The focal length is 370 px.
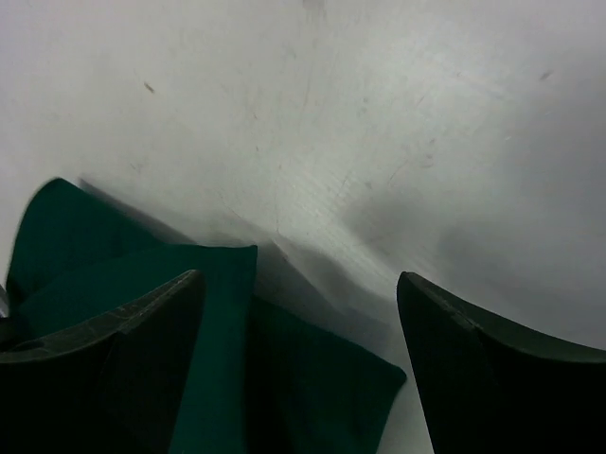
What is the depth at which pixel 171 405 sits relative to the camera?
0.11 metres

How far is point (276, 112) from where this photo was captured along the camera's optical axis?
0.20m

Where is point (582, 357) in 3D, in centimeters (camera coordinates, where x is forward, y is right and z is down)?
(6.0, 4.6, 2.0)

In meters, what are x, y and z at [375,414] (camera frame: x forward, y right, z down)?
(0.183, 0.037, 0.090)

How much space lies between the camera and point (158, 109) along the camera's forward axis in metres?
0.24

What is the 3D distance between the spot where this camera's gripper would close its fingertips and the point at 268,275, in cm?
7.8

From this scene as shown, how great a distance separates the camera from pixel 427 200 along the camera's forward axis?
0.17 m

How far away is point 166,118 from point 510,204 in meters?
0.20

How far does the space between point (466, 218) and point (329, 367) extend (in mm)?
99

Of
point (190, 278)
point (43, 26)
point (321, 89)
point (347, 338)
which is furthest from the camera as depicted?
point (43, 26)

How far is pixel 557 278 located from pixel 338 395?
11.4cm

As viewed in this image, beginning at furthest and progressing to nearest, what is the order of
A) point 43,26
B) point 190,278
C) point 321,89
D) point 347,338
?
point 43,26, point 347,338, point 321,89, point 190,278

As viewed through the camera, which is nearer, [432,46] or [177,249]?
[432,46]

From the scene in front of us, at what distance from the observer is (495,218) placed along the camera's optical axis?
0.15 m

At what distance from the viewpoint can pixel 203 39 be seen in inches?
8.20

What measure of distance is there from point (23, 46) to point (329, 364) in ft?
1.18

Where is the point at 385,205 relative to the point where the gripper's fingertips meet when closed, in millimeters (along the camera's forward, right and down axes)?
(27, 44, -32)

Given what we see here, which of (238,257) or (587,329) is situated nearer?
(587,329)

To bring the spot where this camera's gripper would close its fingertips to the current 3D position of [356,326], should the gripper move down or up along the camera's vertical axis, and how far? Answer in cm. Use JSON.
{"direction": "down", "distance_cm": 3.2}

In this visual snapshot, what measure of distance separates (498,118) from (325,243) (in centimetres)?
9.9

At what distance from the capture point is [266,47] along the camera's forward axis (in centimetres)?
18.9

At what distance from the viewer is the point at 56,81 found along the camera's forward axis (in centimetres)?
29.4

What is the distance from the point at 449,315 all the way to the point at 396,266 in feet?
0.29

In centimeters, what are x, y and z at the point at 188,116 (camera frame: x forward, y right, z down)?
(22.7, -7.0, -7.3)

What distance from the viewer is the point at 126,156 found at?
0.27m

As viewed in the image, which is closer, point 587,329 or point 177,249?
point 587,329

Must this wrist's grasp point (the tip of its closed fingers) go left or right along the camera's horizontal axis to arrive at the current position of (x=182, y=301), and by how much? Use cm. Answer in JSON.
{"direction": "left", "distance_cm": 3.6}
